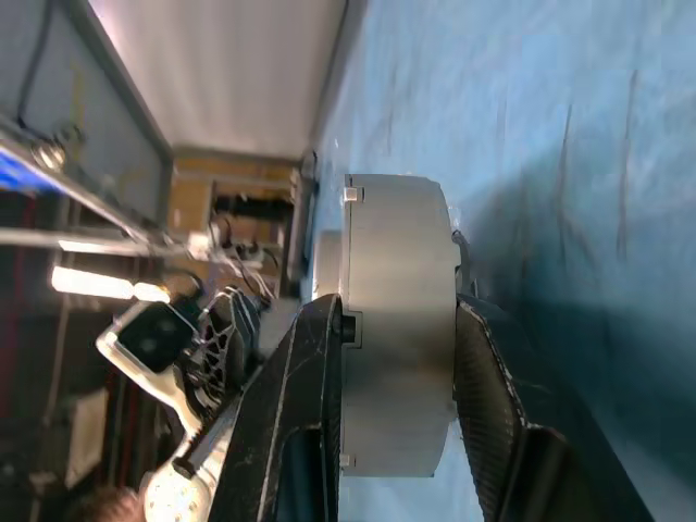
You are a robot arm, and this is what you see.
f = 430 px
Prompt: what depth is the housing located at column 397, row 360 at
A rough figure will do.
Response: I'd estimate 4 inches.

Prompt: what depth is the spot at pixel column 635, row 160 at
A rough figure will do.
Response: I'd estimate 4 inches.

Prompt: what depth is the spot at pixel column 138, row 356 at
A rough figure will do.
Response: I'd estimate 11 inches.

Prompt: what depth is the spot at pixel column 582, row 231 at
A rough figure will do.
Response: I'd estimate 4 inches.

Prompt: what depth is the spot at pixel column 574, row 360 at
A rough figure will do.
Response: I'd estimate 4 inches.

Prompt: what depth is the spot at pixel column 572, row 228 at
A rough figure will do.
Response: I'd estimate 4 inches.

